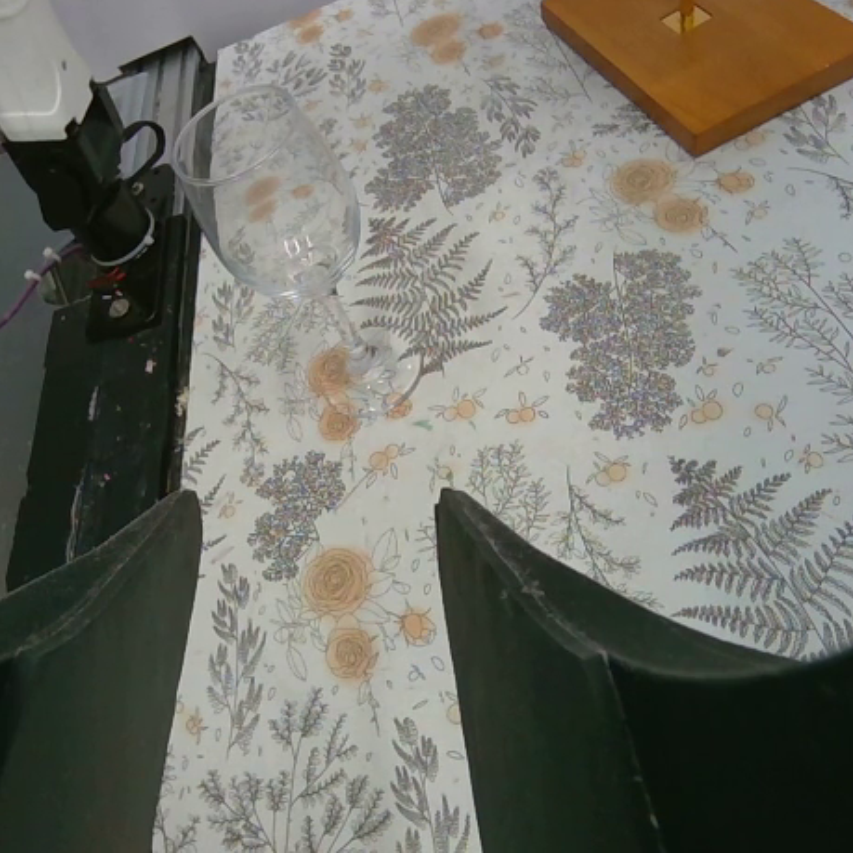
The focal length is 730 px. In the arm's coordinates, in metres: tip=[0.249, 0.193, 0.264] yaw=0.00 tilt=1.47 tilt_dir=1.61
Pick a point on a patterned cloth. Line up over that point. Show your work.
Patterned cloth: pixel (671, 380)
Where the gripper would land: (507, 733)
Offset right in the picture ≈ 0.114 m
Offset up in the picture ≈ 0.174 m
Picture right, in the arm's axes = (cos(yaw), sin(yaw)) = (cos(0.00), sin(0.00)) = (1.000, 0.000)
Picture up, in the arm's axes = (-sin(yaw), cos(yaw)) = (0.000, 1.000)
Move = offset right * picture right + offset up * picture up = 0.114 * (1.000, 0.000) + 0.174 * (0.000, 1.000) = (0.114, 0.174) m
New position = tip + move = (0.249, 0.193) + (0.114, 0.174) = (0.363, 0.367) m
Distance to move = sqrt(0.114^2 + 0.174^2) = 0.208 m
Lined up already (within 0.02 m)? 0.208 >= 0.02, so no
